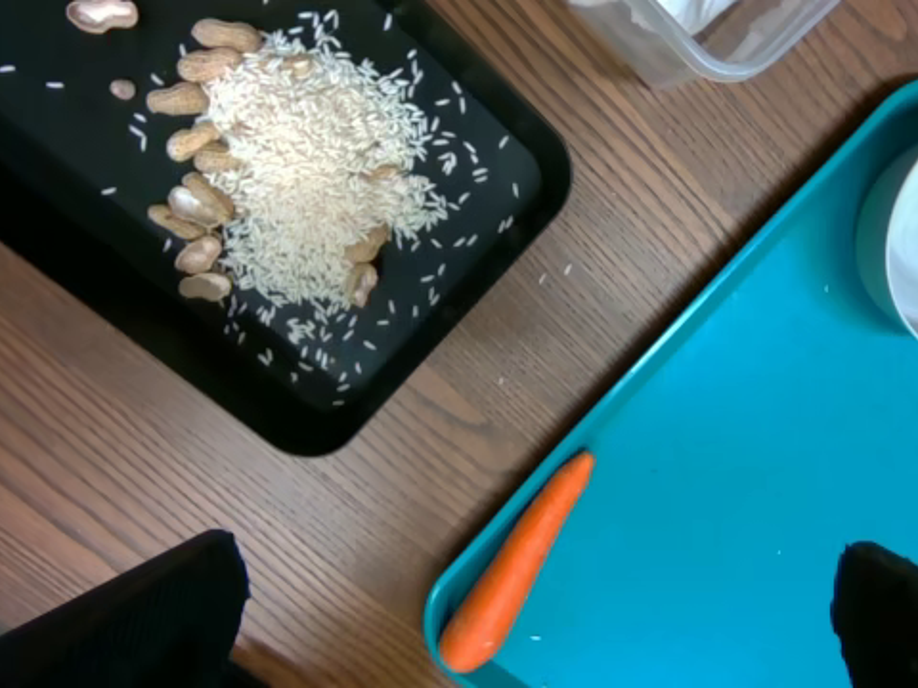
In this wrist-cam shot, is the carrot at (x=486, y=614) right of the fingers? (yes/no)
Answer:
no
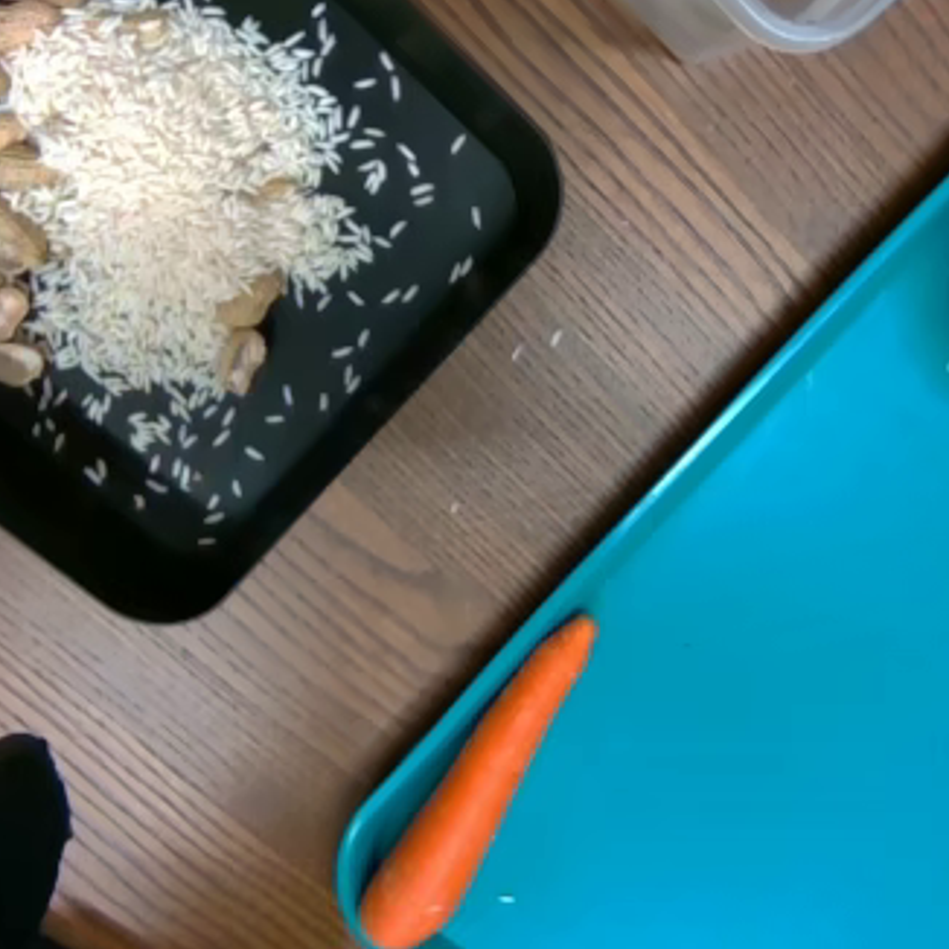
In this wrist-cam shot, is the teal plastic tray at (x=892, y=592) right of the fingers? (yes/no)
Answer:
yes
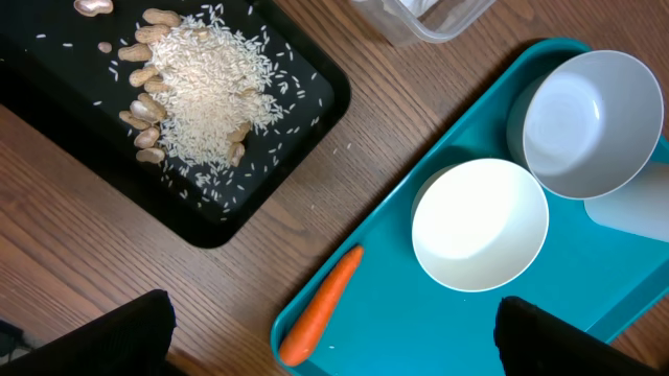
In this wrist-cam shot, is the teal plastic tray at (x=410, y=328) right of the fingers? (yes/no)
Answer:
yes
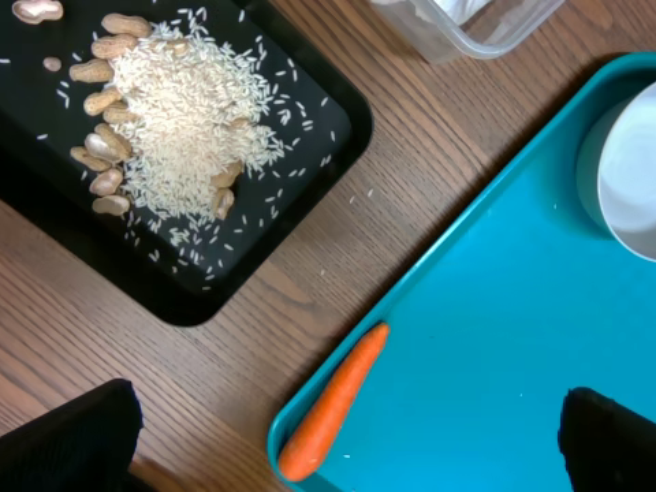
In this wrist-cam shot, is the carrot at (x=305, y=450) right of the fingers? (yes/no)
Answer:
no
